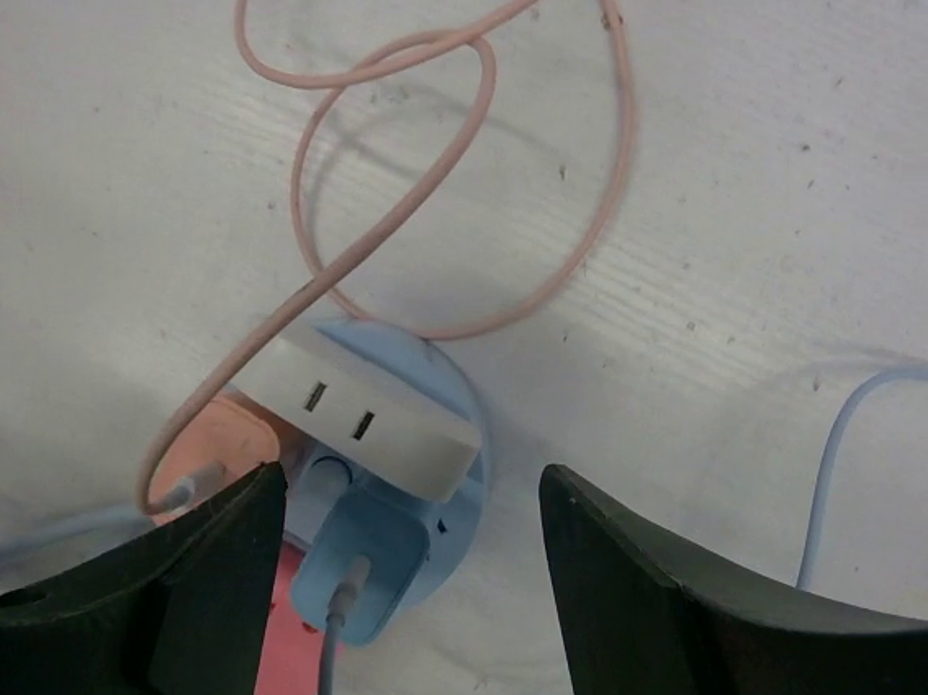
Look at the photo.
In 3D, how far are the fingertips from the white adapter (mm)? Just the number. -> 26
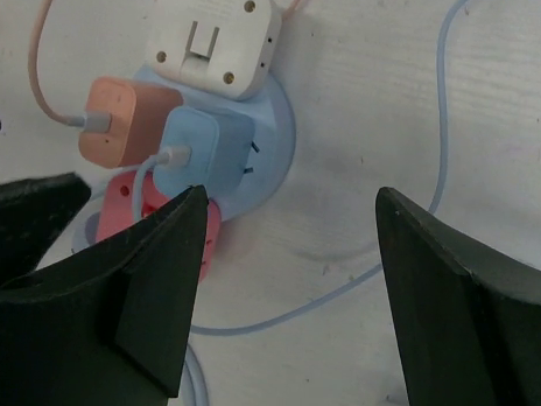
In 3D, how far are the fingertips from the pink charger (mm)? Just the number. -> 140
